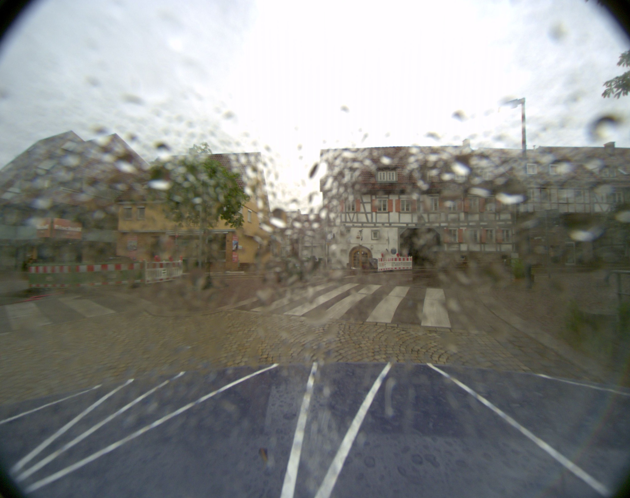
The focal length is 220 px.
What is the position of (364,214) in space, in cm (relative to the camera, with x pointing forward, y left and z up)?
(1986, -432, 328)

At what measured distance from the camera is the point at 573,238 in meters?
21.2

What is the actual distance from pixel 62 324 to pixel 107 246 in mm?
27627

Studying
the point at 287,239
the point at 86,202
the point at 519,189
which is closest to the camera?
the point at 519,189

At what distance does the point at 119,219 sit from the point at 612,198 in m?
44.2

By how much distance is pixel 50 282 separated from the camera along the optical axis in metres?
8.47

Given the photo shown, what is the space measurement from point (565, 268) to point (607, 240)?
2088 cm

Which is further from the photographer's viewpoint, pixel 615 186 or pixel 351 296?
pixel 615 186

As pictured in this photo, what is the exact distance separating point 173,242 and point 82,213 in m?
10.4

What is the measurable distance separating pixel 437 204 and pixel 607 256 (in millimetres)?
16991

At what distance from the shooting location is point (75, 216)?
769 inches

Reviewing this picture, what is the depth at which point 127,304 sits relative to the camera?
6902 millimetres

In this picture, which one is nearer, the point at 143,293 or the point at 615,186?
the point at 143,293

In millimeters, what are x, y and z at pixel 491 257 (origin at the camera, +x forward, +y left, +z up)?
(19365, -15373, -503)

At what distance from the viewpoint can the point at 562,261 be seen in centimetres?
1979

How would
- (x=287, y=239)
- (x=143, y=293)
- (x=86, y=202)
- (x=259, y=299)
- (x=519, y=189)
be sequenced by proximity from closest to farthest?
1. (x=259, y=299)
2. (x=143, y=293)
3. (x=519, y=189)
4. (x=86, y=202)
5. (x=287, y=239)

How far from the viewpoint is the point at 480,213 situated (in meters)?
19.5

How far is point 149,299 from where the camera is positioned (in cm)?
739

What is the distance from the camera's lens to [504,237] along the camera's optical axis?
67.3 feet

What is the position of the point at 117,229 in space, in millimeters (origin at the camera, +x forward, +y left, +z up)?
(22361, 20111, 2213)

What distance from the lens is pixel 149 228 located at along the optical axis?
1952cm

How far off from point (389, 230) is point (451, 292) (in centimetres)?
1234

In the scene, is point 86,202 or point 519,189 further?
point 86,202
